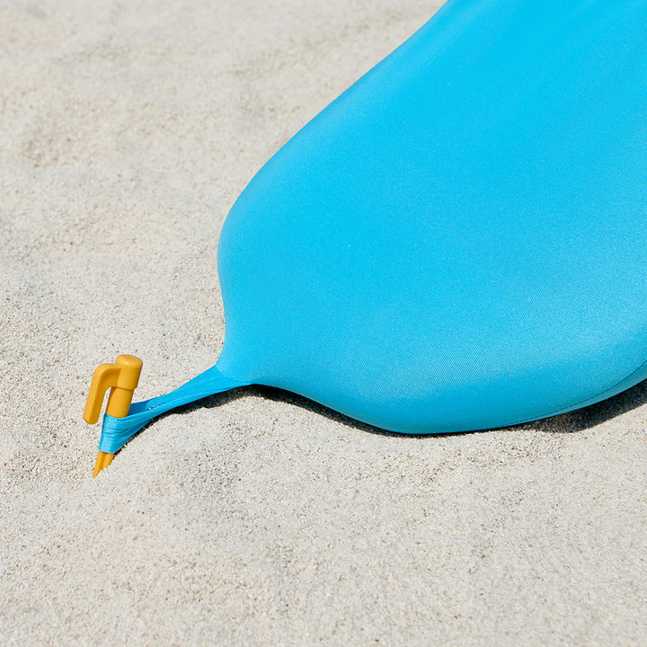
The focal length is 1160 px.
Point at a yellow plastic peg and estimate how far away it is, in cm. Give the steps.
Location: (116, 398)
Edges: (93, 477), (123, 355)
Size in pixels = √((123 - 93)² + (477 - 355)²) = 126 px
True size ≈ 8.1 cm
Distance = focal length × true size / size in pixels = 1160 × 8.1 / 126 = 74.6 cm
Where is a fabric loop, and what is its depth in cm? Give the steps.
Location: (162, 405)
Edges: (99, 441), (244, 382)
Size in pixels = √((244 - 99)² + (441 - 382)²) = 157 px
True size ≈ 10.5 cm
Distance = focal length × true size / size in pixels = 1160 × 10.5 / 157 = 77.6 cm
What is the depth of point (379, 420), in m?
0.784
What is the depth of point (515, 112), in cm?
78.9
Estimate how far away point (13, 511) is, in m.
0.734
